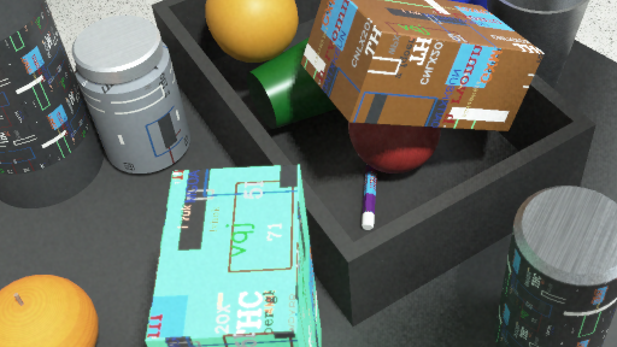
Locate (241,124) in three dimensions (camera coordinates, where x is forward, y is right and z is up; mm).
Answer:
(565, -46, 34)

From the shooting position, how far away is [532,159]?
0.521 meters

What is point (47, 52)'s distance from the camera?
0.549 m

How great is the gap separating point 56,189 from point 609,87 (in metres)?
0.451

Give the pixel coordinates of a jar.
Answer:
(131, 93)

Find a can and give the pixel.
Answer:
[563, 283]

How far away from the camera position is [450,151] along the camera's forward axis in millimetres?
627

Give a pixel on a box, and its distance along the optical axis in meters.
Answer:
[417, 60], 0.488 meters

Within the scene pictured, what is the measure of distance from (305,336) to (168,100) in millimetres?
260

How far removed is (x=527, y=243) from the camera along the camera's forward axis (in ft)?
1.388

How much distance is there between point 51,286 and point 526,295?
11.12 inches

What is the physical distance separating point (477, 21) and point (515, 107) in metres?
0.065

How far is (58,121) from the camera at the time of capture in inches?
22.90

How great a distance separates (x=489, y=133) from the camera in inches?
25.03

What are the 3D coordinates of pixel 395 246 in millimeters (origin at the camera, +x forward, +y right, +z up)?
(499, 54, -45)

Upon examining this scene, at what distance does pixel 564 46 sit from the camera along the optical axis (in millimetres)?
618

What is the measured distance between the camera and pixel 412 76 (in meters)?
0.494
